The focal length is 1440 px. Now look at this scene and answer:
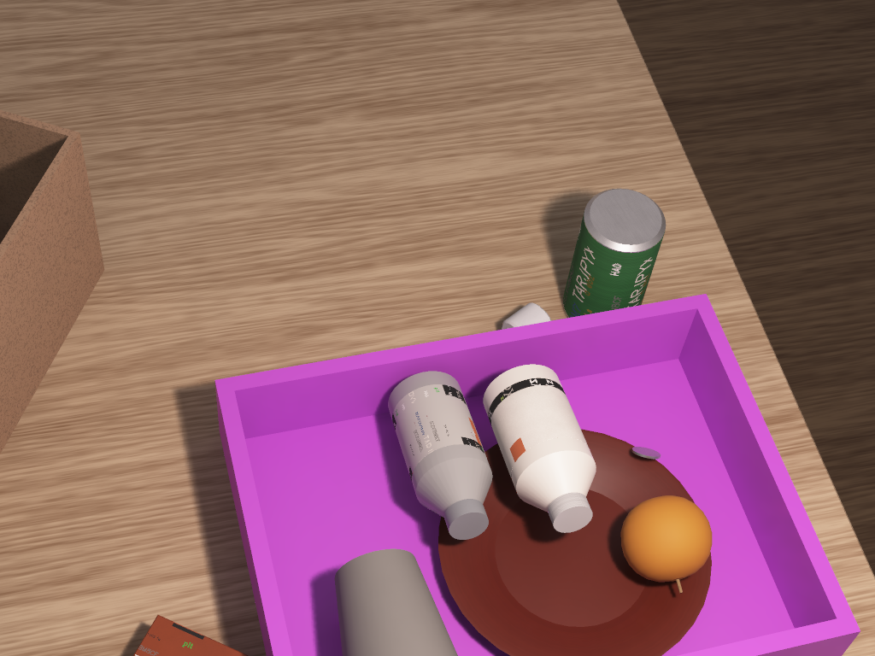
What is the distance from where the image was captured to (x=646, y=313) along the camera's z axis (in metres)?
1.154

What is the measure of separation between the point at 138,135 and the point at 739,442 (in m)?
0.608

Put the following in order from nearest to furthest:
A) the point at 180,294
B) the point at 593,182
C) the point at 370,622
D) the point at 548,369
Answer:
the point at 370,622 < the point at 548,369 < the point at 180,294 < the point at 593,182

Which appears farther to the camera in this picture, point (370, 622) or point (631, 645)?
point (631, 645)

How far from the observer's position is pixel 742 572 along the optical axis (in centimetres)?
110.7

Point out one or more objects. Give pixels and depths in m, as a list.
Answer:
- coin [646,453]: 1.127 m
- plate [571,573]: 1.091 m

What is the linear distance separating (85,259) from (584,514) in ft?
1.504

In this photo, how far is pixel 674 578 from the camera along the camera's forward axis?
1056 millimetres

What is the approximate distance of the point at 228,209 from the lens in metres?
1.280

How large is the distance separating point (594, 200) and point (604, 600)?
12.42 inches

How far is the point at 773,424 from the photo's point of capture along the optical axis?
1192 millimetres

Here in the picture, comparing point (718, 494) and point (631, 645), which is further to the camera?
point (718, 494)

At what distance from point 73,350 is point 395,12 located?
1.626 ft

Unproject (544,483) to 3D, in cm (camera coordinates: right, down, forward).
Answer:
(7.8, 11.3, 104.9)

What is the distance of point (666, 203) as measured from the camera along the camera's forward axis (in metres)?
1.324

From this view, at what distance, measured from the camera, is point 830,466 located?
87.76 inches

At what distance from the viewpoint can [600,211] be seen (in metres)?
1.151

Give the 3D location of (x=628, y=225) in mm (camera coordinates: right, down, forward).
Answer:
(151, -82, 1145)
